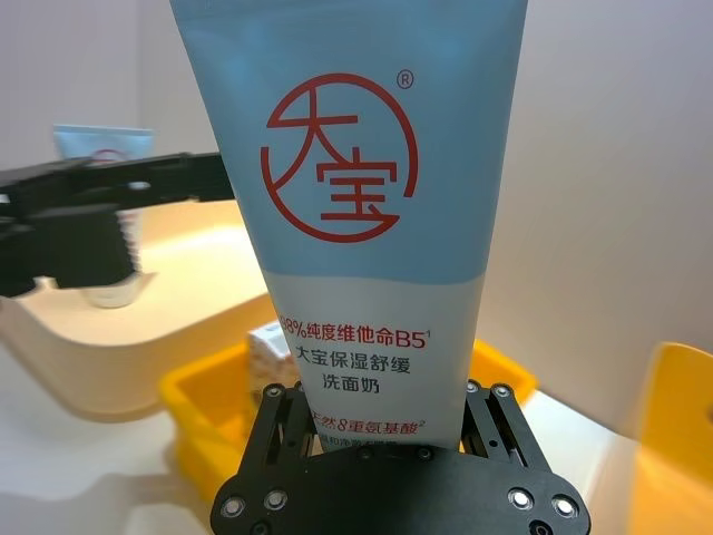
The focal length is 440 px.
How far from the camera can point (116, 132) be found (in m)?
0.389

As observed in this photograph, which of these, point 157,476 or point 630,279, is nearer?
point 157,476

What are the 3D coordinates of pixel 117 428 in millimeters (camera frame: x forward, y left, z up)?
(325, 180, -121)

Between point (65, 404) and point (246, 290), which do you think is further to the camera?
point (246, 290)

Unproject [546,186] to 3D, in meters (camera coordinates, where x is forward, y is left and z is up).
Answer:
(0.411, -0.177, 0.076)

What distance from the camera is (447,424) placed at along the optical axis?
0.126 metres

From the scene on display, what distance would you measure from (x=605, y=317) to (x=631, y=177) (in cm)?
13.0

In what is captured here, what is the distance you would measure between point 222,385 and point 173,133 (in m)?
0.570

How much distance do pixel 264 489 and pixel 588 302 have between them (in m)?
0.392

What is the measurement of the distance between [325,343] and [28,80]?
72.5 centimetres

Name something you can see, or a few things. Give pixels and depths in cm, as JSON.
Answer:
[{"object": "tube", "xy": [357, 167], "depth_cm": 8.8}]

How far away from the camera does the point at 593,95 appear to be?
0.369 m

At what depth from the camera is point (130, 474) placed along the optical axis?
29.8cm

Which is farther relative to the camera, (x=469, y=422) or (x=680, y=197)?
(x=680, y=197)

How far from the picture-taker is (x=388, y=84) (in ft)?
0.265

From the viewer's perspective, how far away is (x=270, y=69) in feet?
0.264

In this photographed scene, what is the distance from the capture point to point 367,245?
0.321ft

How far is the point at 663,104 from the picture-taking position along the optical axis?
1.128ft
